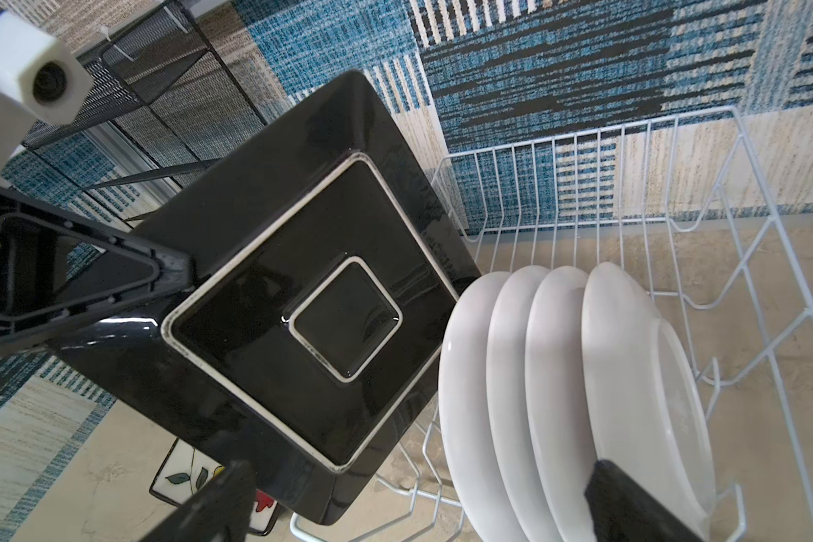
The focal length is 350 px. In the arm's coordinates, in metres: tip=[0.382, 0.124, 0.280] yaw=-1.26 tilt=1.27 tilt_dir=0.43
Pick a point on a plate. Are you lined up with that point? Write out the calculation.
Plate: at (463, 401)
Where the gripper would land if lowered straight down: below the picture
Error right in the picture ≈ -0.007 m
Error up in the picture ≈ 0.069 m
Picture right, in the arm's axes = (cos(yaw), sin(yaw)) = (cos(-1.26), sin(-1.26)) = (0.306, -0.952)
Picture up, in the arm's axes = (-sin(yaw), cos(yaw)) = (0.952, 0.306)
Move = error right × picture right + error up × picture up = -0.007 × (0.306, -0.952) + 0.069 × (0.952, 0.306) = (0.064, 0.028) m
New position = tip + move = (0.382, 0.124) + (0.064, 0.028) = (0.446, 0.152) m
Length of the move = √(0.064² + 0.028²) = 0.070 m
Lined up (within 0.02 m)? 0.070 ≥ 0.02, so no
